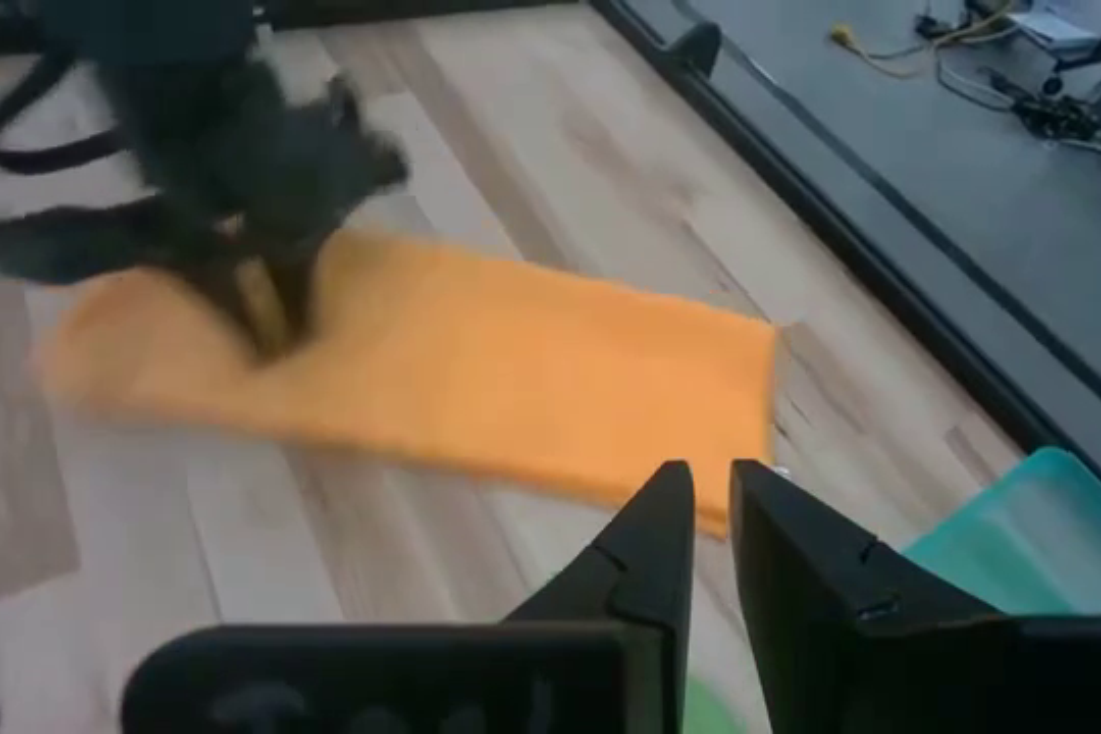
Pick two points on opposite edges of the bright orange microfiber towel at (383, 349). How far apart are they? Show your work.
Real size ~ 39.5 cm
Edge pixels: (87, 291), (769, 426)
Size in pixels = sqrt((769 - 87)**2 + (426 - 291)**2) = 695 px
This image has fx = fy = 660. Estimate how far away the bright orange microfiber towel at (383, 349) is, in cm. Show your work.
Distance = focal length * real size / size in pixels = 660 * 39.5 / 695 = 37.5 cm
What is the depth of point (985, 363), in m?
0.451
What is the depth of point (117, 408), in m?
0.328
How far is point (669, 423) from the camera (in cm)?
38.9
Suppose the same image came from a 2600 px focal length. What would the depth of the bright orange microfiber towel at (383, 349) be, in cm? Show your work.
Distance = focal length * real size / size in pixels = 2600 * 39.5 / 695 = 147.8 cm
